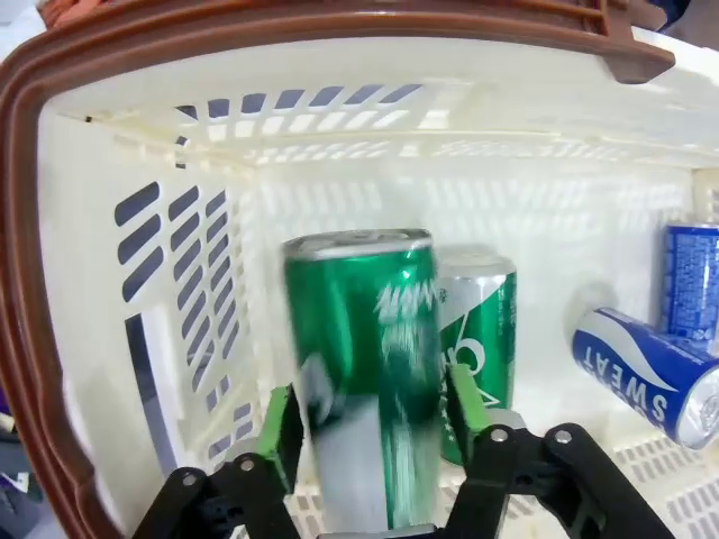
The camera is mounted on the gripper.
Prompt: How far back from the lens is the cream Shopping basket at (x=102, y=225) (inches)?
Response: The cream Shopping basket at (x=102, y=225) sits about 3.9 inches away.

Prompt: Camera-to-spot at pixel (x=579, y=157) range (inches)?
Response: 9.9 inches or so.

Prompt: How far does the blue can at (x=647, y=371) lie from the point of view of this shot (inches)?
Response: Roughly 7.3 inches from the viewpoint.

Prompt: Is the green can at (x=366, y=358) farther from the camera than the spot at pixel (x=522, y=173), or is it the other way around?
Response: The farther one is the spot at pixel (x=522, y=173).

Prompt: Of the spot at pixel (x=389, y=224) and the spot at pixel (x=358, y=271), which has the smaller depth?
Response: I'd say the spot at pixel (x=358, y=271).

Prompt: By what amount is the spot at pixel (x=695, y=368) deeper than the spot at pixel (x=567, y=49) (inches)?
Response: 3.4 inches.

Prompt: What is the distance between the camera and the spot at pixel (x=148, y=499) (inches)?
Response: About 4.2 inches from the camera.

